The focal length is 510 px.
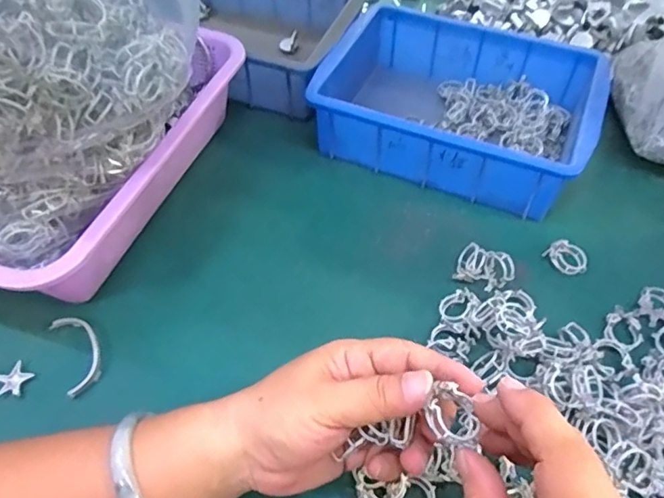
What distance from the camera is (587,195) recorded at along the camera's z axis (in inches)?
18.63

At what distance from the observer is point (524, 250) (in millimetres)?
433

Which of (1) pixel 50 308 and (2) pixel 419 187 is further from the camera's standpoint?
(2) pixel 419 187

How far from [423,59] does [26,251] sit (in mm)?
423

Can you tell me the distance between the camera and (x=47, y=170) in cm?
35.2

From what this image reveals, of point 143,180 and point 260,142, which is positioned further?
point 260,142

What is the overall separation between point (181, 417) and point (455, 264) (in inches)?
9.67

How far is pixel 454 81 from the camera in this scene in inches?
21.31

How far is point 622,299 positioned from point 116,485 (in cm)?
37.0

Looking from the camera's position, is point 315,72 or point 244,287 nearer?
point 244,287

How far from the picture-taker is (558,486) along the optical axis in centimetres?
18.8

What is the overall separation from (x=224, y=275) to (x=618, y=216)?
352mm

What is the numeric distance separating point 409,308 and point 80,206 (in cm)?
25.8

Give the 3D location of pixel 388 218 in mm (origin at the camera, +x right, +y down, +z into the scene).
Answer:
(52, -27, 466)

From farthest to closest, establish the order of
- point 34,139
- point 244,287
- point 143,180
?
point 244,287 > point 143,180 > point 34,139

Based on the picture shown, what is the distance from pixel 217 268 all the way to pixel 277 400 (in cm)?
20.2

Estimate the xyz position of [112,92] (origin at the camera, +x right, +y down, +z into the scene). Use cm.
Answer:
(-13.7, -9.8, 32.4)

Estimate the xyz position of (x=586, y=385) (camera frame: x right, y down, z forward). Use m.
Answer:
(0.166, 0.089, 0.332)

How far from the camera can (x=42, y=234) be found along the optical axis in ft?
1.20

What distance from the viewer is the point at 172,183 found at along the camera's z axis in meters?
0.46

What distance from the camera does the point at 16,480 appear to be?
0.26 meters

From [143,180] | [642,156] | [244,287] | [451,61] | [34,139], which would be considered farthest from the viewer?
[451,61]

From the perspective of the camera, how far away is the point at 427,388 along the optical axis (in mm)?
242
